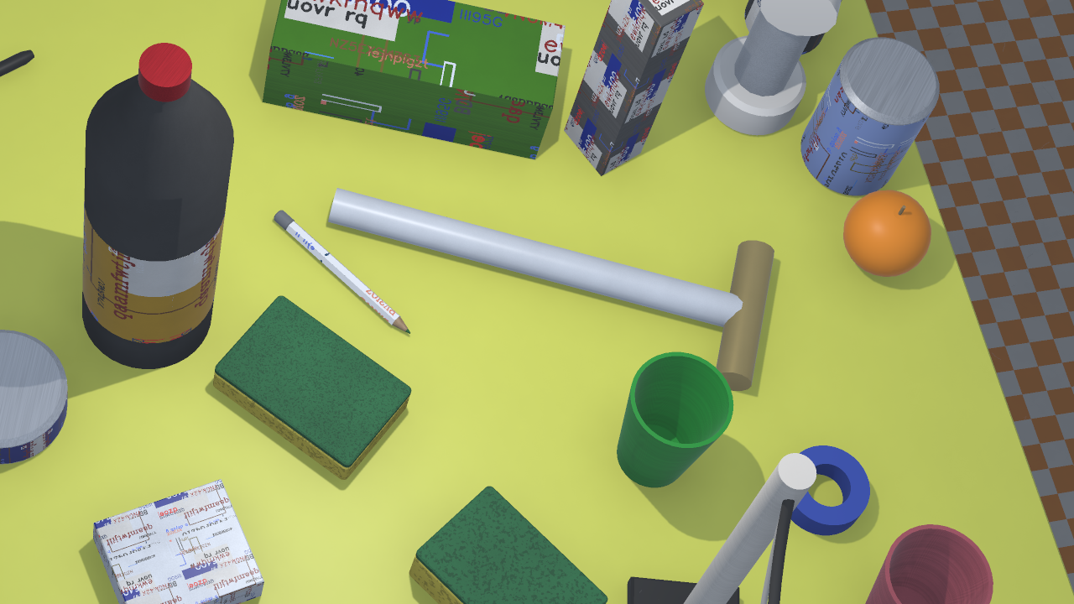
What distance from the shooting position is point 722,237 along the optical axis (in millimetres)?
1718

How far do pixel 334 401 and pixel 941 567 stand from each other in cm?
42.3

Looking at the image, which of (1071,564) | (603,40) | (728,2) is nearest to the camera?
(603,40)

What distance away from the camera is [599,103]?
1.671 meters

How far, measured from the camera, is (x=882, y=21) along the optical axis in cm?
282.3

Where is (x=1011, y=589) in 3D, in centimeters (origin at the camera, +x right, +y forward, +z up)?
(33.0, 162.9, -20.0)

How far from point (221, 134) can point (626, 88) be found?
0.346m

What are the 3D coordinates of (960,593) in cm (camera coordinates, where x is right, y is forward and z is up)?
(28.4, 157.0, -19.5)

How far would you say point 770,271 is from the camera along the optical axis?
169.0cm

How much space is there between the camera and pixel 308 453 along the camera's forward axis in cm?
157.5

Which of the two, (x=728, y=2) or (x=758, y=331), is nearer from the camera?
(x=758, y=331)

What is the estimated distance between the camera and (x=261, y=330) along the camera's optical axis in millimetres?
1585

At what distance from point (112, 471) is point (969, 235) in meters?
1.405

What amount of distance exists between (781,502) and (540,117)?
0.437 meters

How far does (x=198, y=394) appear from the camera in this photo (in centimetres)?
158.6

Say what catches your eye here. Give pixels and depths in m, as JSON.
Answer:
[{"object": "bottle", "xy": [153, 211], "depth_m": 1.398}, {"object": "box", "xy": [179, 551], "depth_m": 1.503}]

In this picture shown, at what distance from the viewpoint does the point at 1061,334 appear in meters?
2.665

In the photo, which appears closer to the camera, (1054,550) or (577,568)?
(577,568)
